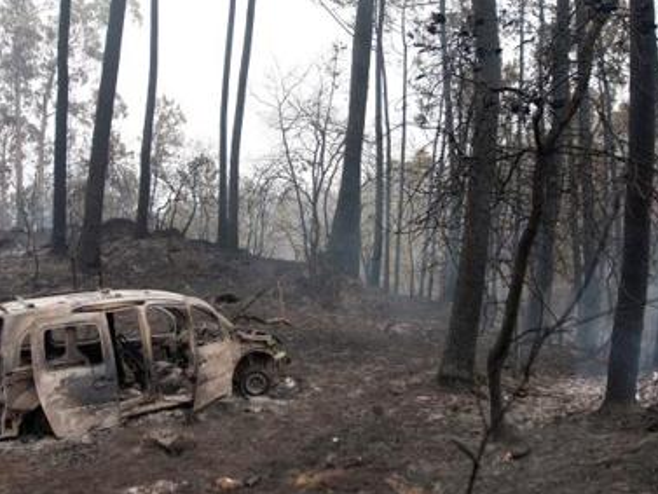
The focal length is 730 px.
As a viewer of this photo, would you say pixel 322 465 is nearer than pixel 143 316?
Yes

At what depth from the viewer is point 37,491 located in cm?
663

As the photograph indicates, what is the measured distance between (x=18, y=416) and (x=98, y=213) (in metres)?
9.64

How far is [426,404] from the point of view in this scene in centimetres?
876

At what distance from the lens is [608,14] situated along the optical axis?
12.3 feet

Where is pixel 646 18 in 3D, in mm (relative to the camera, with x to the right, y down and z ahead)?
(2726, -1961, 6241)

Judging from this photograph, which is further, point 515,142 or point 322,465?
point 322,465

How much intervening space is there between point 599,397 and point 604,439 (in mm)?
2766

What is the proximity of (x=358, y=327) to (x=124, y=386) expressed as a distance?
270 inches

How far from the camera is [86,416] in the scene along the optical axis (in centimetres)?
792

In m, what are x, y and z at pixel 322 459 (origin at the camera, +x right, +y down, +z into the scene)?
(-0.07, 2.07, 7.14)

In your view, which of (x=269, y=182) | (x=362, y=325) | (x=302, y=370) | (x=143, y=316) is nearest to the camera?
(x=143, y=316)

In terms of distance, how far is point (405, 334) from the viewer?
14756 millimetres

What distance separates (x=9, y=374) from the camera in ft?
25.0

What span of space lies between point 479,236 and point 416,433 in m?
2.60

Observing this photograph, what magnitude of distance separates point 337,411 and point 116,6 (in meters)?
12.3

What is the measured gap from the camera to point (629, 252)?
6.96 meters

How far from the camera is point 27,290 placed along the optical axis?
1563 centimetres

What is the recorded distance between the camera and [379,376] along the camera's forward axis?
1079 centimetres

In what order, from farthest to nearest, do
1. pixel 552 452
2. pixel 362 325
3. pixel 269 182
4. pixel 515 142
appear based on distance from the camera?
pixel 269 182 > pixel 362 325 > pixel 552 452 > pixel 515 142

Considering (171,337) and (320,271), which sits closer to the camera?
(171,337)

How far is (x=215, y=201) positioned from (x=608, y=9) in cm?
2669

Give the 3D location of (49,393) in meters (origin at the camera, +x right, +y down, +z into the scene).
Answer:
(-2.89, 1.52, 7.69)
